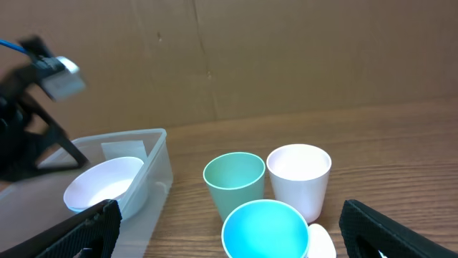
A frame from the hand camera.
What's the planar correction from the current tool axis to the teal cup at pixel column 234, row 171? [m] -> Go 0.009 m right and 0.123 m down.
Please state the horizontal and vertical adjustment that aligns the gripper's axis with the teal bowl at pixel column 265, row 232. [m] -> It's 0.039 m right and 0.129 m down.
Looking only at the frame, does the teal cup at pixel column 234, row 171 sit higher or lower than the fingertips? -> The teal cup at pixel column 234, row 171 is higher in the frame.
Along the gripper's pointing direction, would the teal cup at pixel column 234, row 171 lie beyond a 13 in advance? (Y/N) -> N
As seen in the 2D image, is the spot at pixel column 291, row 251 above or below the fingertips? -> The spot at pixel column 291, row 251 appears below the fingertips in the 2D image.
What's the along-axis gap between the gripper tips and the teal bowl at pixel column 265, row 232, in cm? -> About 10.3 cm along the axis.
